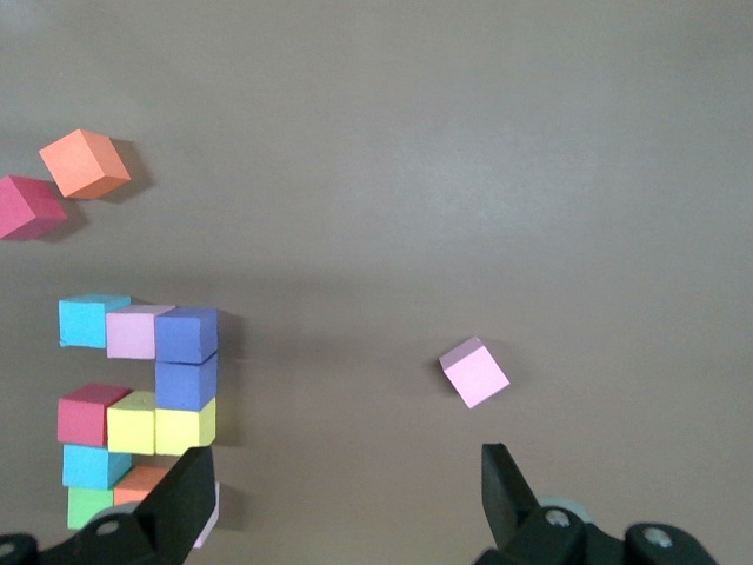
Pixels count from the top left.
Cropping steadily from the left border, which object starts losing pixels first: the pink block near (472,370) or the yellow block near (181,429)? the yellow block
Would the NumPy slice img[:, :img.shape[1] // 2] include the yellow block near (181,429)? yes
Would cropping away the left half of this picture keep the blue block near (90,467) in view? no
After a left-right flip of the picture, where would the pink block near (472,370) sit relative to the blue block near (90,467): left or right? left
